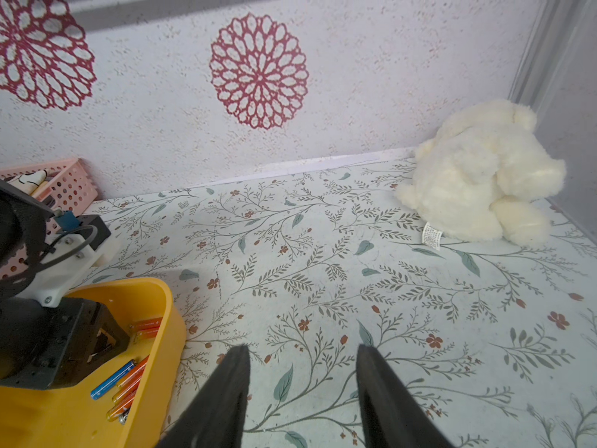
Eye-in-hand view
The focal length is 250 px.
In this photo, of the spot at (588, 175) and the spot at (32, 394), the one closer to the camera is the spot at (32, 394).
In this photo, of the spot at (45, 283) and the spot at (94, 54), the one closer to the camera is the spot at (45, 283).
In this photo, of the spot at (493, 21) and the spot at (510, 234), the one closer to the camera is the spot at (510, 234).
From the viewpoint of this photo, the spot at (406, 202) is 35.1 cm away.
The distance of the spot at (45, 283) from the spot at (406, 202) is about 40.2 cm.
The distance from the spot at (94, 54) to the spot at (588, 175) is 79.3 cm.
